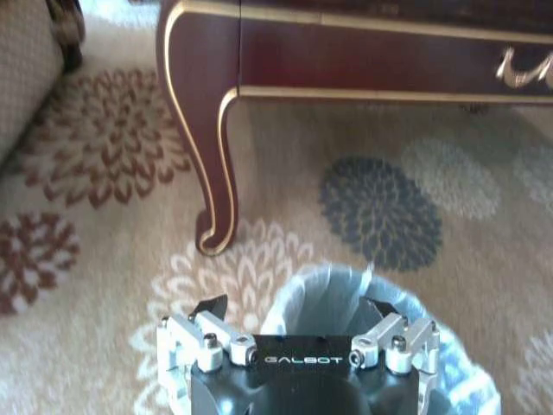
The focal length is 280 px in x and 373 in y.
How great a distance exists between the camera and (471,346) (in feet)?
1.960

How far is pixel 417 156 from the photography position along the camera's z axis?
1.003m

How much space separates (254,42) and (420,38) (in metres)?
0.284

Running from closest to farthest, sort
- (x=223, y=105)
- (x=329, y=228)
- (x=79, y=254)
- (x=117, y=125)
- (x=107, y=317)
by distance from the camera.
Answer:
1. (x=223, y=105)
2. (x=107, y=317)
3. (x=79, y=254)
4. (x=329, y=228)
5. (x=117, y=125)

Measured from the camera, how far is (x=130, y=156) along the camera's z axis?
2.725ft

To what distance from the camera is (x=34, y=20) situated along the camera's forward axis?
79.4 cm

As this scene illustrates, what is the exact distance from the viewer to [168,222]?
706 millimetres

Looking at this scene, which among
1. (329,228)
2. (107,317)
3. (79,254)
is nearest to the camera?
(107,317)

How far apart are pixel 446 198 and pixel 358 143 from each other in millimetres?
319

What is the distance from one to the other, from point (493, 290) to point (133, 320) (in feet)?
2.769

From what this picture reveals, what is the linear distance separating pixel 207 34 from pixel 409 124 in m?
0.952

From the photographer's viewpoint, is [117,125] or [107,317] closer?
[107,317]

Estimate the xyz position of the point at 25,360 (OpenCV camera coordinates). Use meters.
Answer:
(-0.442, 0.199, 0.486)

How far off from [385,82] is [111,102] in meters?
0.911

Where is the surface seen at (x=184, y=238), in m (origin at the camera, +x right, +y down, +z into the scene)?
(-0.230, 0.054, 0.680)

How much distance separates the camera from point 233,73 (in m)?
0.465

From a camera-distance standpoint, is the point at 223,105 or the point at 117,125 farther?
the point at 117,125

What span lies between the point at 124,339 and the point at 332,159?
2.287ft

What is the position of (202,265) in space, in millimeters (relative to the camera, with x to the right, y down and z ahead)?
(-175, 98, 639)

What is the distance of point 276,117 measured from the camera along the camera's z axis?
1.040 metres

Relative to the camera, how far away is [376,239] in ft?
2.476

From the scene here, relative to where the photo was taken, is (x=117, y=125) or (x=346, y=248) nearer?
(x=346, y=248)

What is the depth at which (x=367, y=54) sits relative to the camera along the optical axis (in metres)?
0.477
